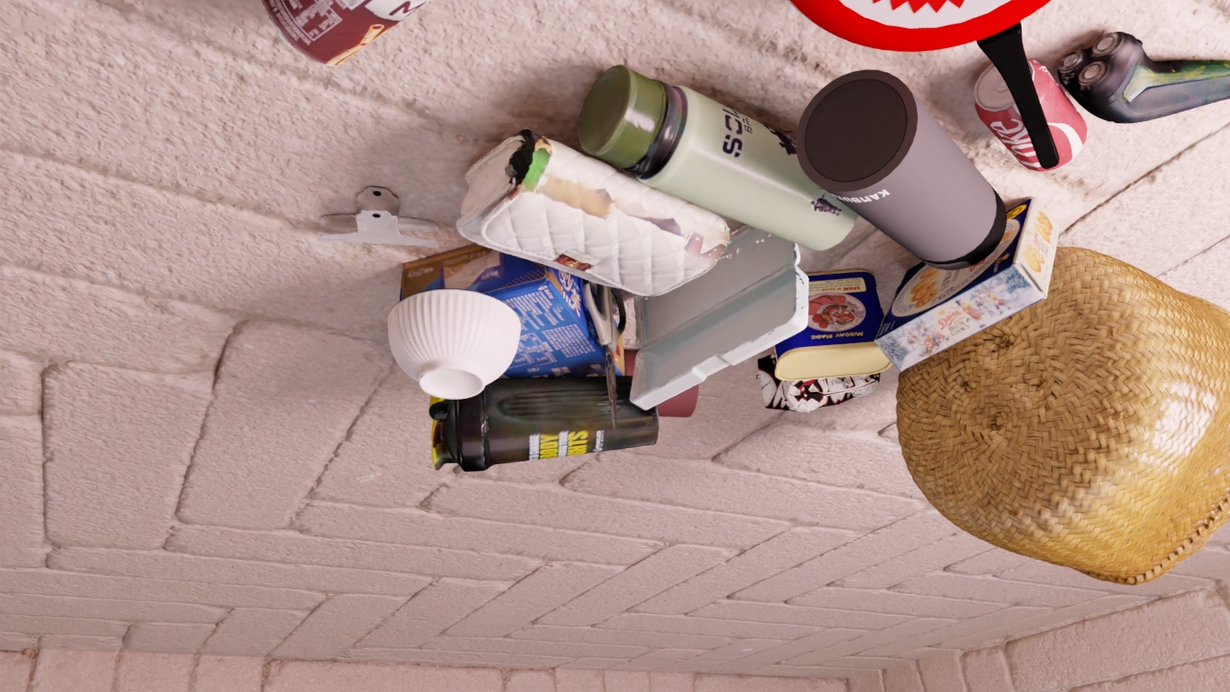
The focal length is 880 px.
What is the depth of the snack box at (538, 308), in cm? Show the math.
Edges: (399, 286), (606, 347)
Physical span ≈ 21.3 cm
Span in pixels = √((606 - 399)² + (347 - 286)²) = 216 px
Depth = focal length × physical span / span in pixels = 880 × 21.3 / 216 = 86.8 cm
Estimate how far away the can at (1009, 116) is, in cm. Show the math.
Edges: (991, 64), (1065, 165)
Physical span ≈ 9.4 cm
Span in pixels = √((1065 - 991)² + (165 - 64)²) = 125 px
Depth = focal length × physical span / span in pixels = 880 × 9.4 / 125 = 66.2 cm
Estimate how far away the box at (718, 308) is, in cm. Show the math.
Edges: (633, 368), (808, 279)
Physical span ≈ 17.9 cm
Span in pixels = √((808 - 633)² + (368 - 279)²) = 196 px
Depth = focal length × physical span / span in pixels = 880 × 17.9 / 196 = 80.4 cm
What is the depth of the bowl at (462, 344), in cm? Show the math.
Edges: (387, 337), (520, 337)
Physical span ≈ 11.7 cm
Span in pixels = 520 - 387 = 133 px
Depth = focal length × physical span / span in pixels = 880 × 11.7 / 133 = 77.4 cm
